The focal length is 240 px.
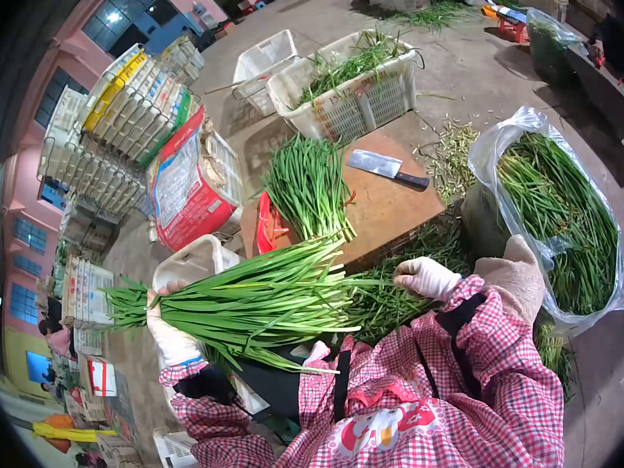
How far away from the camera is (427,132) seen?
0.99 m

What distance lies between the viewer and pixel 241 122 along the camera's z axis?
1.69 m

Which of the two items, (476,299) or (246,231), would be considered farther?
(246,231)

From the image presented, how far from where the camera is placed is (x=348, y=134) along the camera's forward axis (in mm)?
1079

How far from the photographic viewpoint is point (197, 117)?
4.026 feet

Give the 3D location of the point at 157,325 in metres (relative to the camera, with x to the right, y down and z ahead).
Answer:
(-0.253, 0.151, 0.312)

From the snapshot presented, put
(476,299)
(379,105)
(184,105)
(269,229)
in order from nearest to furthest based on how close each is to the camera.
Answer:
(476,299) < (269,229) < (379,105) < (184,105)

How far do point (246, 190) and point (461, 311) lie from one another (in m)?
1.25

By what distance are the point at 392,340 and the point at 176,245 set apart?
1044mm

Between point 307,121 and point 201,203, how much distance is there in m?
0.56

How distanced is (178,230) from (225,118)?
1382 millimetres

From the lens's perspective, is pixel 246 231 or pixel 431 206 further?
pixel 246 231

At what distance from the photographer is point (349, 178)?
720mm

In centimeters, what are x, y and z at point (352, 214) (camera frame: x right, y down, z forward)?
(11.5, -5.4, 67.2)

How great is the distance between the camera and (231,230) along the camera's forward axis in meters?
1.21

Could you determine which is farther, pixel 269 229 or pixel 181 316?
pixel 269 229

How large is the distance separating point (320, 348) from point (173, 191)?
0.93 meters

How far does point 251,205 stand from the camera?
2.967 ft

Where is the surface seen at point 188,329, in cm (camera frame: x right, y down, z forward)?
(-20.0, 15.4, 33.0)

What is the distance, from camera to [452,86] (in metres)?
1.01

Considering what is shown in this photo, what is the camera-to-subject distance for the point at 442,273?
359 millimetres

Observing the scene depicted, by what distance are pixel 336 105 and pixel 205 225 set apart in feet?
2.48

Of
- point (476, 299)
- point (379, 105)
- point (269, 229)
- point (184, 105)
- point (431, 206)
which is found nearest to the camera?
point (476, 299)
